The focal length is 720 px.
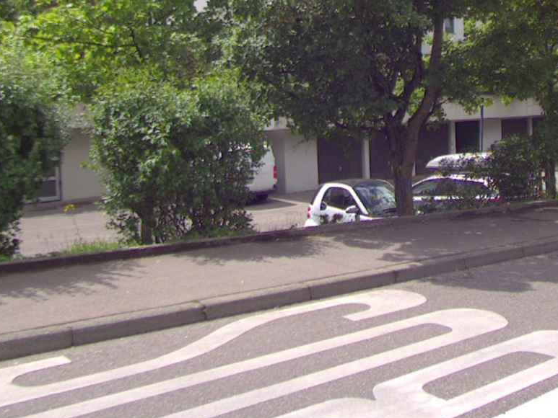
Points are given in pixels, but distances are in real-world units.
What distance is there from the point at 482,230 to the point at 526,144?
11.6 feet

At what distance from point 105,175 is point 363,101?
336cm

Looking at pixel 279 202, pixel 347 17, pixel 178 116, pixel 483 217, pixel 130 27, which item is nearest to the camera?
pixel 178 116

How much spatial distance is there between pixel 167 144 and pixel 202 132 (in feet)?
1.47

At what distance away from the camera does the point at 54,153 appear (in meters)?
7.40

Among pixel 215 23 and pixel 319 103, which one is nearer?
pixel 319 103

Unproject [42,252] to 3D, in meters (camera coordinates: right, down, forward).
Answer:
(-5.41, 0.92, 17.19)

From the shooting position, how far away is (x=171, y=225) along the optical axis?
7.94 m

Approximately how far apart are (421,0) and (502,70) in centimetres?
223

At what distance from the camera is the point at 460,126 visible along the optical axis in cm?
3358

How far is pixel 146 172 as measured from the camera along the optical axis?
7708mm

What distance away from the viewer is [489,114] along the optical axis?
3146 cm

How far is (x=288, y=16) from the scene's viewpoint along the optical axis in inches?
350

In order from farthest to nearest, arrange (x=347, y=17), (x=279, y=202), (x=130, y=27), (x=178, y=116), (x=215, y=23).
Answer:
(x=279, y=202), (x=215, y=23), (x=130, y=27), (x=347, y=17), (x=178, y=116)

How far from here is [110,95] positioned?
328 inches

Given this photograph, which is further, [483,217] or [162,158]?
[483,217]

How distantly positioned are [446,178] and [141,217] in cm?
526

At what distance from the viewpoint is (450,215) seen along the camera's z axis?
985 centimetres

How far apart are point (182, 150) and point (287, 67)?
9.00 ft

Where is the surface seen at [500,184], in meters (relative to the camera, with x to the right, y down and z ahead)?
(3.99, -0.41, 12.69)

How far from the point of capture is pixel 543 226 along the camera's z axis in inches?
351

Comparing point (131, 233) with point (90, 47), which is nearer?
point (131, 233)

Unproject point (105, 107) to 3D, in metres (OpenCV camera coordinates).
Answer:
(-1.99, -1.14, 8.31)
